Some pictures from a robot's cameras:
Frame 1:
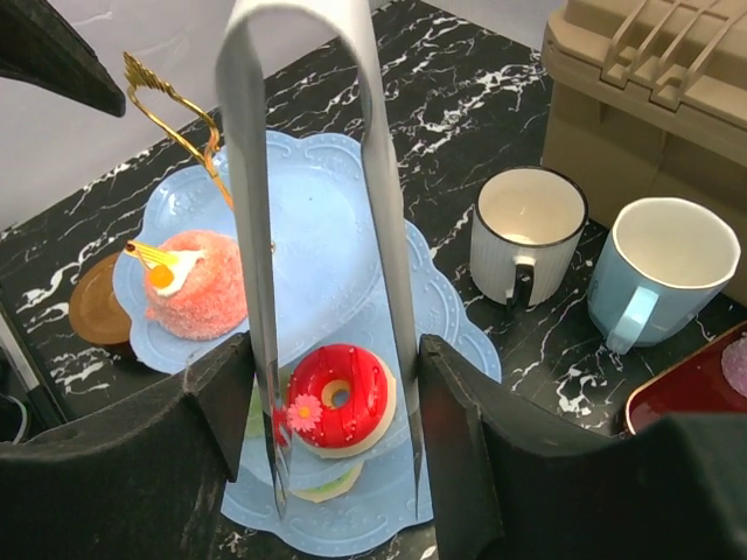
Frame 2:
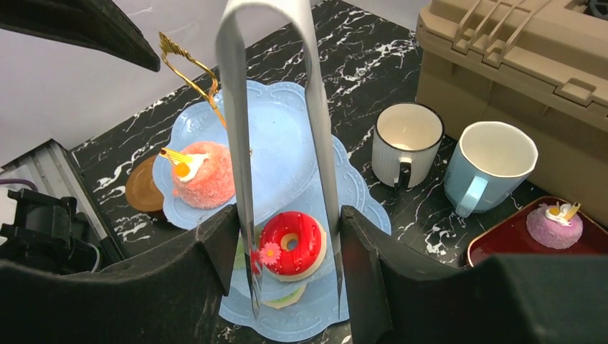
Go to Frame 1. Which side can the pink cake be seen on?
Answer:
Left.
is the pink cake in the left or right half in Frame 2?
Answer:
Left.
